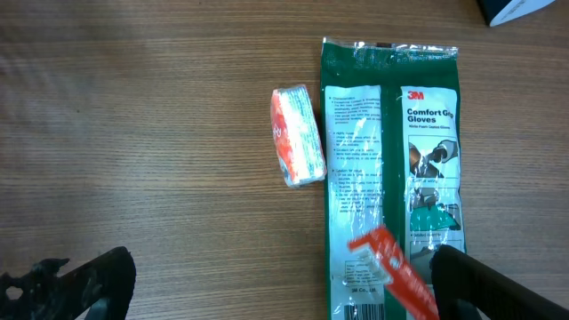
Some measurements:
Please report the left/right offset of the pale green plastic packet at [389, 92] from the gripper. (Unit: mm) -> 97 mm right
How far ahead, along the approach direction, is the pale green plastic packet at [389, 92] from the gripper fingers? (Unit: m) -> About 0.196 m
